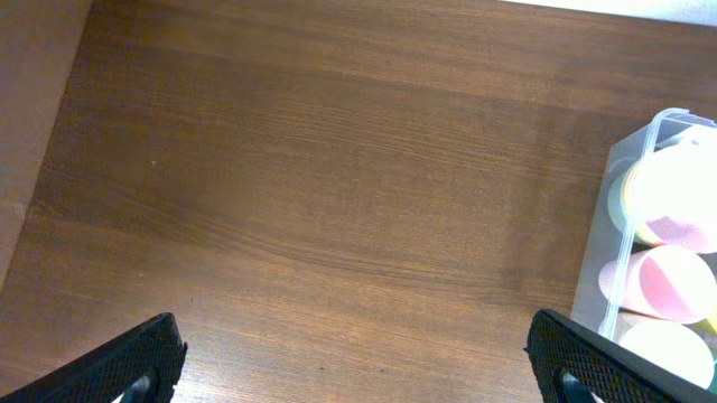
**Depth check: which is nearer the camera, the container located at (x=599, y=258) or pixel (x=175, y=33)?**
container located at (x=599, y=258)

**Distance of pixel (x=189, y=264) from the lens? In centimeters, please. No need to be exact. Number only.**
49

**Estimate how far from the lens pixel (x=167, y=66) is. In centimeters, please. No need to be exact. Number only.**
54

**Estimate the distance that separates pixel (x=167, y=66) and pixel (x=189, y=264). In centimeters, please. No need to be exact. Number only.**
30

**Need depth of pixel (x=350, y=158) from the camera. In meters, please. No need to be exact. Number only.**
0.50

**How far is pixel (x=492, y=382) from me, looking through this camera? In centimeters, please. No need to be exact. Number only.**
44

